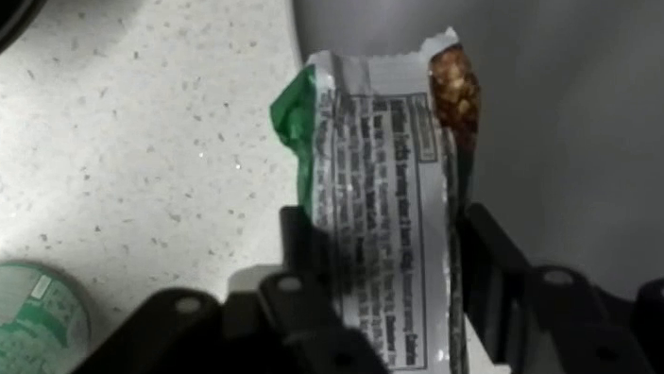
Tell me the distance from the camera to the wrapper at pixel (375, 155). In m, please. 0.158 m
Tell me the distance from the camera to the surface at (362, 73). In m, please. 0.167 m
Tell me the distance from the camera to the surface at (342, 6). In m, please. 0.242 m
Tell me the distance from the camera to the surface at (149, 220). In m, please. 0.265 m
